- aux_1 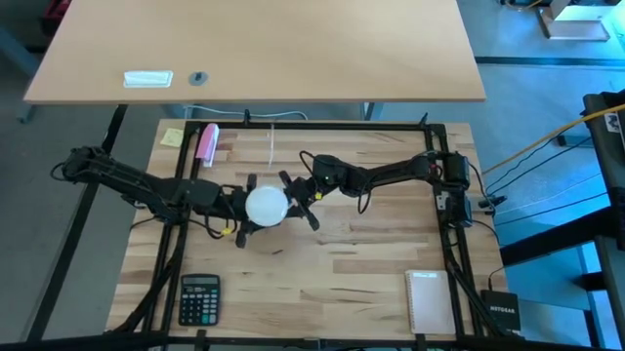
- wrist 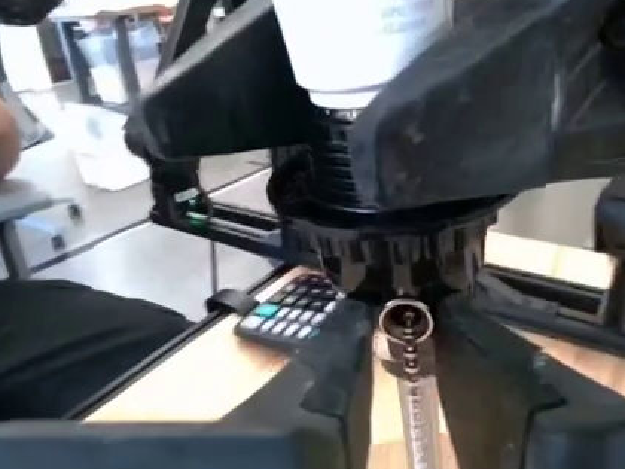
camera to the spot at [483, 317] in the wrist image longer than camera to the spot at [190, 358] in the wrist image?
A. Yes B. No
B. No
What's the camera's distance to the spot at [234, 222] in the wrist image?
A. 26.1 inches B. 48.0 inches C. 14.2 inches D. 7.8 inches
A. 26.1 inches
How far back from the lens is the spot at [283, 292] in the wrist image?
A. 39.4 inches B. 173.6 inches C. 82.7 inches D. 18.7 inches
D. 18.7 inches
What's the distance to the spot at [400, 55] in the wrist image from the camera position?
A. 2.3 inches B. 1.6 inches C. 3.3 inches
C. 3.3 inches
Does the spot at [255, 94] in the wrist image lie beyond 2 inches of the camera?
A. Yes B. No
A. Yes
